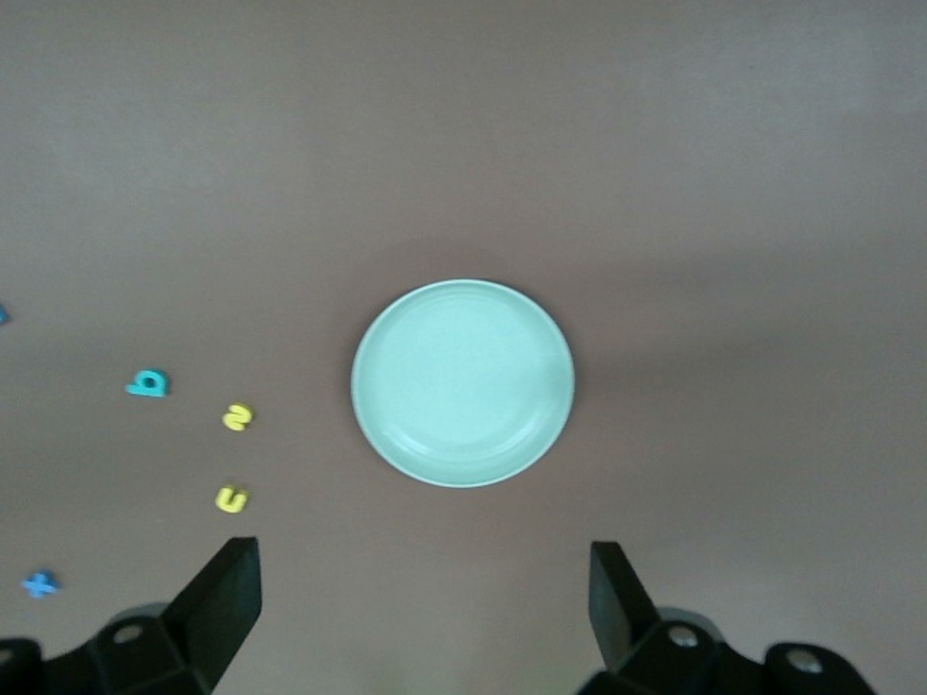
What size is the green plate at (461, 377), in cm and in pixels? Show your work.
Actual size ≈ 19.9 cm
Edges: (352, 383), (574, 383)
Apparent size = 574 - 352 = 222 px
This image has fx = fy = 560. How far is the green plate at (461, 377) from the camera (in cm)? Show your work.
Depth = focal length * actual size / apparent size = 560 * 19.9 / 222 = 50.2 cm
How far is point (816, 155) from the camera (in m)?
0.48
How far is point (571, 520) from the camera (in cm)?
57.4
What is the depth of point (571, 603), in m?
0.60
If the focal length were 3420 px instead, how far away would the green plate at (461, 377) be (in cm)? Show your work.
Depth = focal length * actual size / apparent size = 3420 * 19.9 / 222 = 306.6 cm
